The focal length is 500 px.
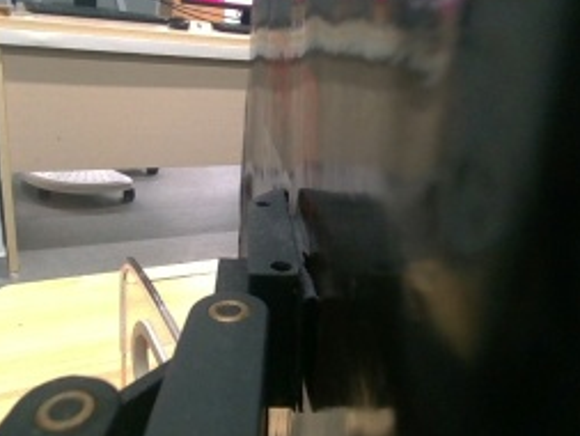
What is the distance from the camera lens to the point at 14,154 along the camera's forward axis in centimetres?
131.2

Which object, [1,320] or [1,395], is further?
[1,320]

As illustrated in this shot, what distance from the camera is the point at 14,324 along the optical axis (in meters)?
0.376

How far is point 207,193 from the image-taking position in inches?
85.95

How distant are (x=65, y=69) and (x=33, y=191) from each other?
0.803 m

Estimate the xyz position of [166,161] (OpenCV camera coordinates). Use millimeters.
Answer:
(-388, -176, 1529)

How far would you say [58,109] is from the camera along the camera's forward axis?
1315mm

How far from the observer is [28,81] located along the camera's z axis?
125.2 cm

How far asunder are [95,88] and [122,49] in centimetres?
13.3

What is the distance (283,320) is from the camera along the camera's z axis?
0.089 meters

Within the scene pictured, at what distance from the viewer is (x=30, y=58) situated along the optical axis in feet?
4.039

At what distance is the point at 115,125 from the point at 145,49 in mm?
234

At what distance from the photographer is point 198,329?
0.069 metres

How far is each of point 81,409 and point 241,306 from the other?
2.6 centimetres

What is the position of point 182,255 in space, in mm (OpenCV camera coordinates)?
(-363, 126, 1654)

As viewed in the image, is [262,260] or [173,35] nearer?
[262,260]
